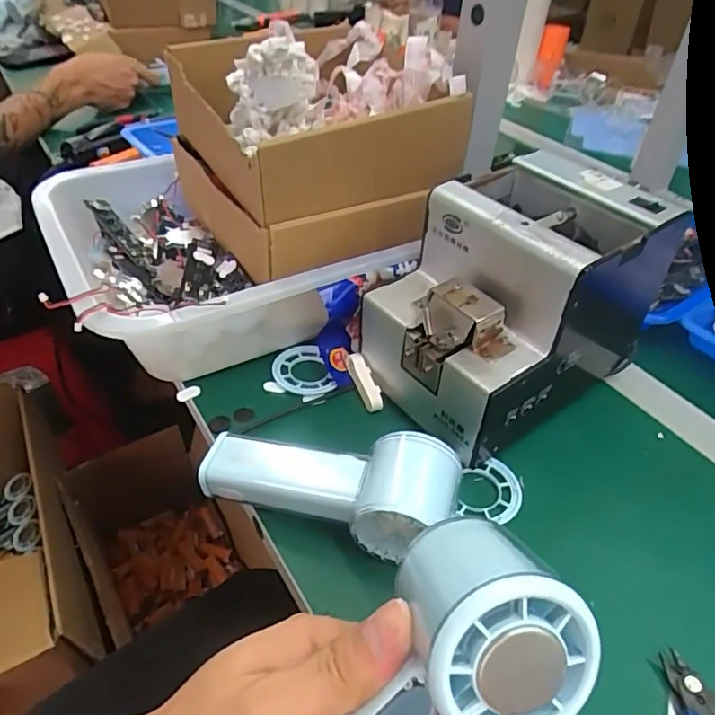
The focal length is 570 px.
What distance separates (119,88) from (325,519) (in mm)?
810

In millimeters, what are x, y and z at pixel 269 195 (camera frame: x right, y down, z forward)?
(-60, -112, 390)

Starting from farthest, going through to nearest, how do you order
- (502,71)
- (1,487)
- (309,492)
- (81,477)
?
(1,487) → (81,477) → (502,71) → (309,492)

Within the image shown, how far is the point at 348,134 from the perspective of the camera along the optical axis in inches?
15.45

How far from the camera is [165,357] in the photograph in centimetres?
40.5

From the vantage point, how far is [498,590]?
0.586 feet

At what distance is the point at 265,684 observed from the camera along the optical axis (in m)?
0.200

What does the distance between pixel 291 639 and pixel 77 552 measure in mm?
764

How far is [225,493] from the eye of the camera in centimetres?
35.0

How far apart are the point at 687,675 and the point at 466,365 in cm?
20.0

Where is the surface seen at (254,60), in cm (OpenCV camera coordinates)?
(-7.5, -21.6, 41.1)

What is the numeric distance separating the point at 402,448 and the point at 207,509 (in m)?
0.902

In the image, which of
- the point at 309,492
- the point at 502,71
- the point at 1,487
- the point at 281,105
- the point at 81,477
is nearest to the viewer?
the point at 309,492

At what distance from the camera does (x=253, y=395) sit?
433 millimetres

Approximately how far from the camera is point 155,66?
920mm

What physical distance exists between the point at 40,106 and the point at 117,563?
0.779 metres

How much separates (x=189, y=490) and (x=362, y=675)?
1.026 metres

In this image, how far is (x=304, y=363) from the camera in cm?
46.4

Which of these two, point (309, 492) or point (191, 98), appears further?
point (191, 98)

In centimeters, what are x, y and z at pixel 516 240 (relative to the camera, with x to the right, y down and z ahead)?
(9.8, -7.2, 34.8)

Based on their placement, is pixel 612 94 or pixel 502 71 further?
pixel 612 94

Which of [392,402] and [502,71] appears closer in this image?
[392,402]

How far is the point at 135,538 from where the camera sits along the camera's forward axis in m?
1.088
